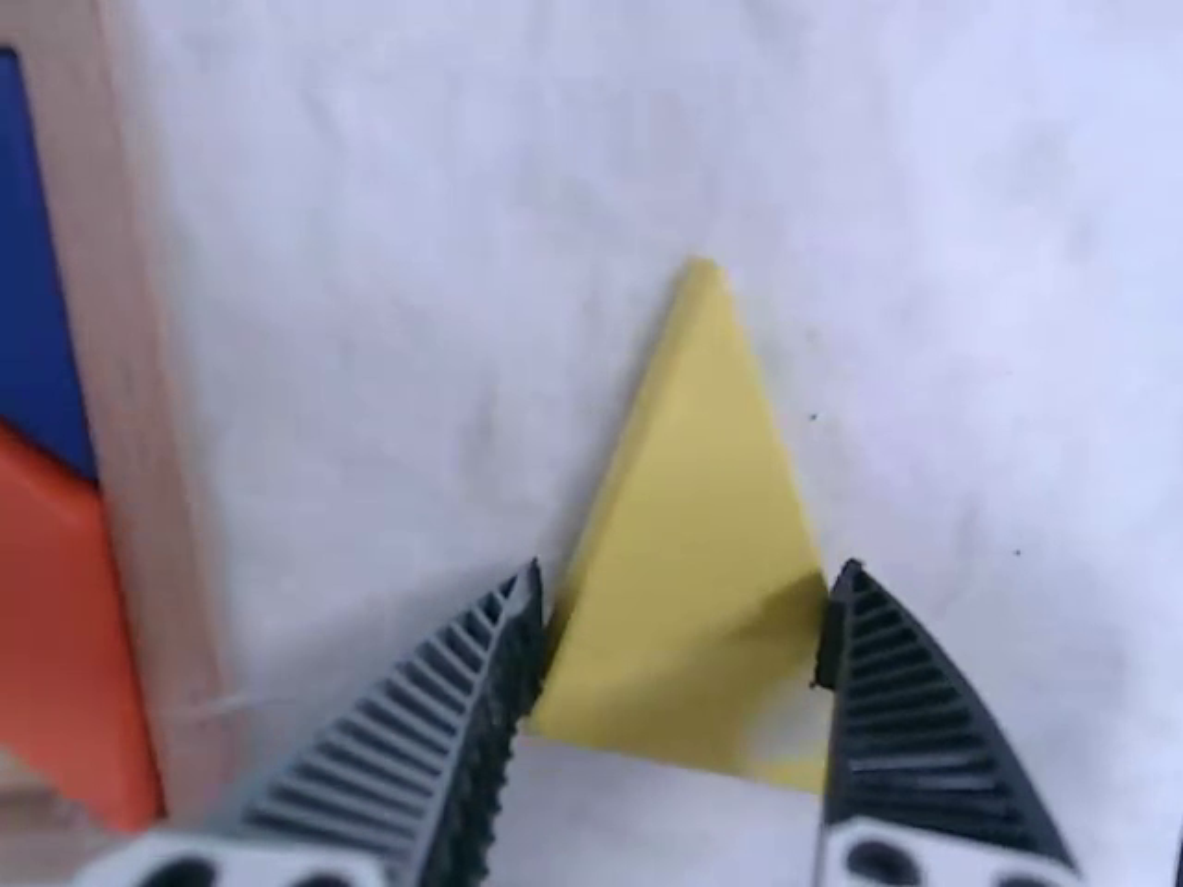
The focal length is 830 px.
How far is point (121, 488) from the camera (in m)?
0.106
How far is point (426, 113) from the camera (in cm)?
9.7
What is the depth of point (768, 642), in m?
0.118
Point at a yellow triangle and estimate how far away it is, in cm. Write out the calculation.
Pixel: (692, 601)
Opposite edges: (675, 761), (754, 362)
Size in the image = √((754 − 675)² + (761 − 362)²) = 407 px
True size ≈ 5.9 cm
Distance = focal length × true size ÷ size in the image = 830 × 5.9 ÷ 407 = 12.0 cm
